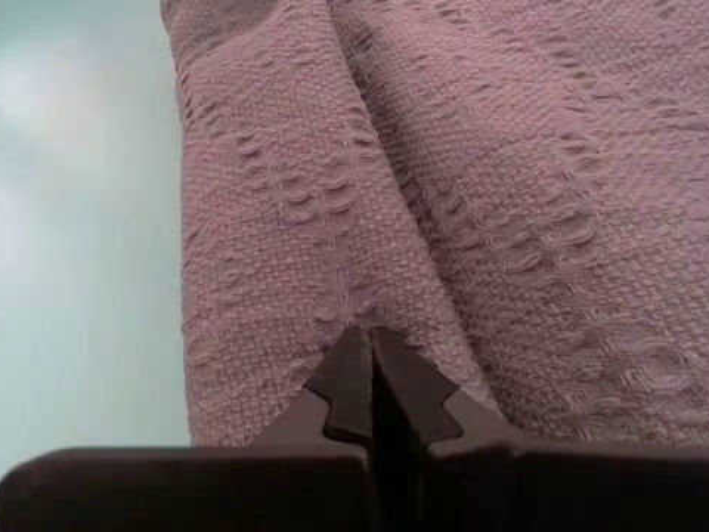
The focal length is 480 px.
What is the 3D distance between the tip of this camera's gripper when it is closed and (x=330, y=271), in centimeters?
2.0

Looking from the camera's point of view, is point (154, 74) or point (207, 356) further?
point (154, 74)

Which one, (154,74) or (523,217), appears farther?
(154,74)

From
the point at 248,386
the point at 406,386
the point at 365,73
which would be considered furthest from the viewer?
the point at 365,73

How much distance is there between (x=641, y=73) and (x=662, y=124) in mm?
23

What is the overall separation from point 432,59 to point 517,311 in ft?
0.29

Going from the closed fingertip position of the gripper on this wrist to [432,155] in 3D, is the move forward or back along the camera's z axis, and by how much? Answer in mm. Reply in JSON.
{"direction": "forward", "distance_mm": 31}

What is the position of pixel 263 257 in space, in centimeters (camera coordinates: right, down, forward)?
(-2.3, -0.2, 11.7)

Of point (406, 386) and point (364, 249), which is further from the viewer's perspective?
point (364, 249)

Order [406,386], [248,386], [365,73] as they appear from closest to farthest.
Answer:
[406,386] < [248,386] < [365,73]

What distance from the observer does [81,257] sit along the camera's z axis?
16.4cm

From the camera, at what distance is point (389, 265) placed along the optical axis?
0.11m

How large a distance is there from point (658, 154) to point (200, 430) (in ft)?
0.46

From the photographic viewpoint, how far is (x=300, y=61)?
0.14 meters

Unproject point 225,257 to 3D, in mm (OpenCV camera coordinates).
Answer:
(-33, -2, 119)

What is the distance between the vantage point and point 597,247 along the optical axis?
12.0 centimetres

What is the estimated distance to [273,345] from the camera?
0.11 m

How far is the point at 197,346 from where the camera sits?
0.364ft

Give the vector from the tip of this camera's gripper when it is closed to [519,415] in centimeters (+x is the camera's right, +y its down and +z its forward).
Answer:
(3.6, 1.5, 0.3)

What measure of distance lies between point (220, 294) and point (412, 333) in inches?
1.83

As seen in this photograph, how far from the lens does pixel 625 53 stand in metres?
0.16

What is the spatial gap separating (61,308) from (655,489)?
0.17 meters

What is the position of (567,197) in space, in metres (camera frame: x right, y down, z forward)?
(0.054, -0.018, 0.127)

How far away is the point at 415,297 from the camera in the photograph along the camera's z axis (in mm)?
110

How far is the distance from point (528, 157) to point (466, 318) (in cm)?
4.8

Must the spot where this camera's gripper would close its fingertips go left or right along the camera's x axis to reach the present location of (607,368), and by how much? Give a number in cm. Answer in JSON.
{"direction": "right", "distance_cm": 5.3}

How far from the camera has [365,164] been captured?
0.410ft
